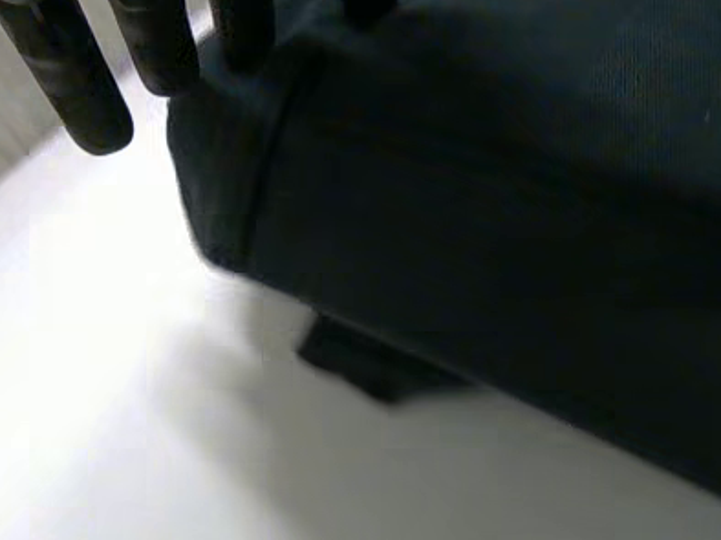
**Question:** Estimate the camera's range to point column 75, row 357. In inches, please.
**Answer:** 11.1in

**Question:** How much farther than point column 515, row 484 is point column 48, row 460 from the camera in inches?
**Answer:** 3.5in

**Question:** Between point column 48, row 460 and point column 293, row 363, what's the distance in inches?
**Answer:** 3.7in

